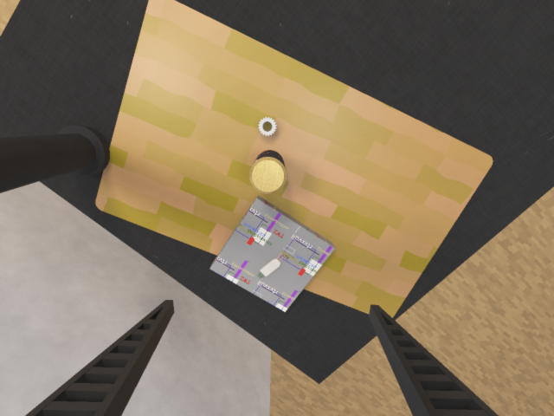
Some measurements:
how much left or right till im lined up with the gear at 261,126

left by 2.3 cm

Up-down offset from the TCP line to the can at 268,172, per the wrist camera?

up by 2.1 cm

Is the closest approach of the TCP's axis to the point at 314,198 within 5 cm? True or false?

false

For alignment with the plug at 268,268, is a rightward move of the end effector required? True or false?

false

